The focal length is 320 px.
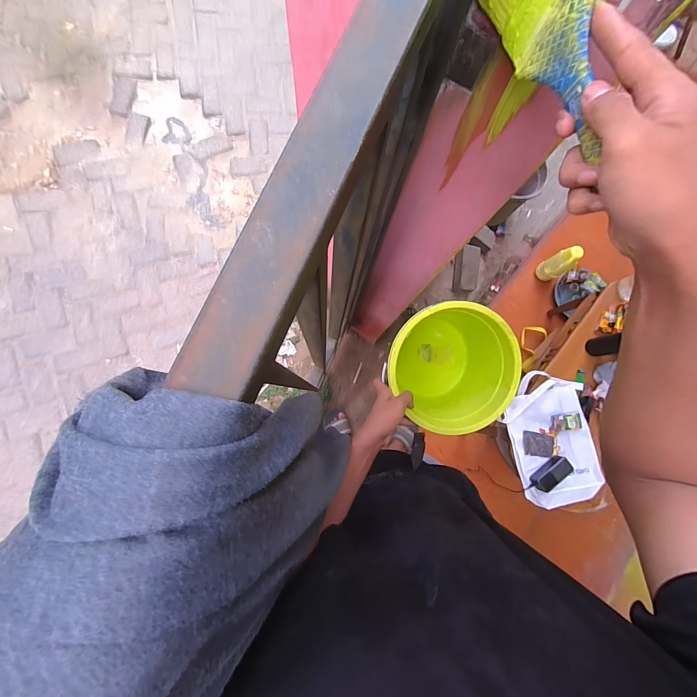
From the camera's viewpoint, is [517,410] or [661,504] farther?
[517,410]

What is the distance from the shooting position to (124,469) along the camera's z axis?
4.72 inches

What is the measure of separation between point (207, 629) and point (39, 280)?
2.21m

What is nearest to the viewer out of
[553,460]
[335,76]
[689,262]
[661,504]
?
[335,76]

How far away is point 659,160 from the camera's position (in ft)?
0.59

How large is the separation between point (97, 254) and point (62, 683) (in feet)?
7.08

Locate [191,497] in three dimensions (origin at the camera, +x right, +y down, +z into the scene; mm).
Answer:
(-60, 58, 124)

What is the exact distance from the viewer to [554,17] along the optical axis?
0.732 feet

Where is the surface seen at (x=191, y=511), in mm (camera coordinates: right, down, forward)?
(-61, 63, 125)

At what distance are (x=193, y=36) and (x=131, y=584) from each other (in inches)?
109.56

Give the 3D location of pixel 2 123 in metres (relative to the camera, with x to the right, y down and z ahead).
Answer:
(-1.866, -1.211, 1.775)

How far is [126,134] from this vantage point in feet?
6.07

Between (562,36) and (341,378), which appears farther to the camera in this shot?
(341,378)

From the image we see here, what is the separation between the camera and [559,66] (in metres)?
0.23

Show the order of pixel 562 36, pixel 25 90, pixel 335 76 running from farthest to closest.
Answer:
pixel 25 90
pixel 562 36
pixel 335 76

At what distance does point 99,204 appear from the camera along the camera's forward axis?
1.78 metres

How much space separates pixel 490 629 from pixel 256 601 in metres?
0.16

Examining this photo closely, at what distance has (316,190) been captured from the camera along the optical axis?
15.8 cm

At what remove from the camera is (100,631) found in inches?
4.34

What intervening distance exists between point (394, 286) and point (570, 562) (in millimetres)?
1346

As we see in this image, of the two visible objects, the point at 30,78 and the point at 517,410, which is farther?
the point at 30,78

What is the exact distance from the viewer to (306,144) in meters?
0.16

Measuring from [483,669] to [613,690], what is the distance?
0.07 metres
